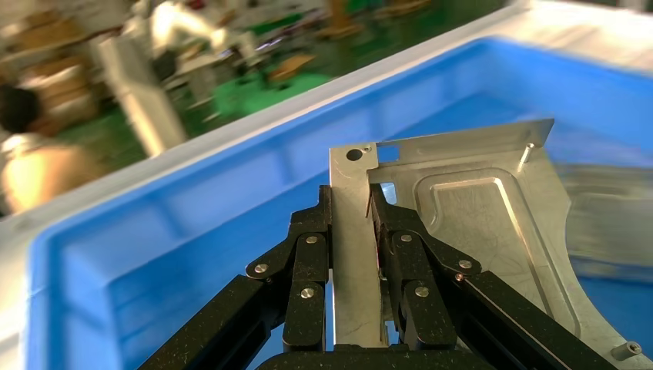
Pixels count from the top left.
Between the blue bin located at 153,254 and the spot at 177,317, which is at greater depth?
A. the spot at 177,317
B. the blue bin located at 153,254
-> B. the blue bin located at 153,254
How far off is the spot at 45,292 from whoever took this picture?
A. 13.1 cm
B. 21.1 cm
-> B. 21.1 cm
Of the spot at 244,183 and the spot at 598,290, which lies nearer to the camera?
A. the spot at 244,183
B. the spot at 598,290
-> B. the spot at 598,290
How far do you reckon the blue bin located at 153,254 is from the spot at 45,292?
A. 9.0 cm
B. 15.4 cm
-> A. 9.0 cm
